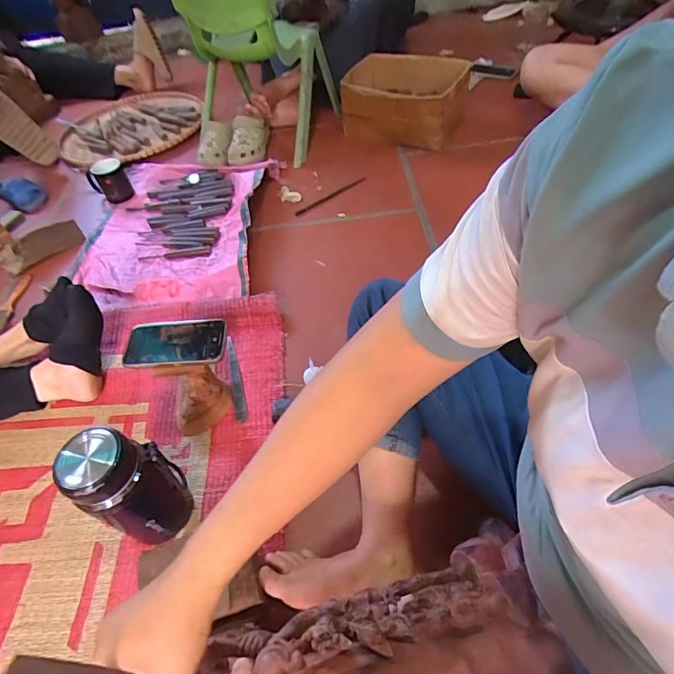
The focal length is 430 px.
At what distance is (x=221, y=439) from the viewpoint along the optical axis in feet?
2.422

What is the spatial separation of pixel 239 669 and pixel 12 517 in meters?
0.531

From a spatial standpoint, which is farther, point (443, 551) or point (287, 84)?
point (287, 84)

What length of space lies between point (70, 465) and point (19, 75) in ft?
5.037

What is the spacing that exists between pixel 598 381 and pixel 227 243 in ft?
2.909

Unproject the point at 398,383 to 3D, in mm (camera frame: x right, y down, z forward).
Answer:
(48, 36, 338)

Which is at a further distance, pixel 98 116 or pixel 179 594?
pixel 98 116

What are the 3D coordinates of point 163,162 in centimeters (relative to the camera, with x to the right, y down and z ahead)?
(-50.0, -50.5, 125.1)

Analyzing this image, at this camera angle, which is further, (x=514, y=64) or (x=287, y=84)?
(x=514, y=64)

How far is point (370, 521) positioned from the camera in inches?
21.67

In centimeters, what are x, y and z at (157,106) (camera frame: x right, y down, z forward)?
(-60.1, -77.4, 145.2)

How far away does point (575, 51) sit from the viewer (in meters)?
1.253

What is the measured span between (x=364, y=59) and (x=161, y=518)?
4.079 ft

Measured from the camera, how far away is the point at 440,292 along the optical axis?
28.9cm

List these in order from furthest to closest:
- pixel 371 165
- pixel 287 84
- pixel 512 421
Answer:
1. pixel 287 84
2. pixel 371 165
3. pixel 512 421

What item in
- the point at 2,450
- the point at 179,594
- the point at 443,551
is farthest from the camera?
the point at 2,450

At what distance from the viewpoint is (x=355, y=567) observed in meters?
0.536

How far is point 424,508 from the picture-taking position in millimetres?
647

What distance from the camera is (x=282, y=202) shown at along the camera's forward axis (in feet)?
3.673

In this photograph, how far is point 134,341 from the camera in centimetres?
64.5

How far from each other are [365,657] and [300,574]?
19.7 centimetres

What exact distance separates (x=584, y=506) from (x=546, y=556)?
169 mm

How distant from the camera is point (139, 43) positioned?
1.402 metres
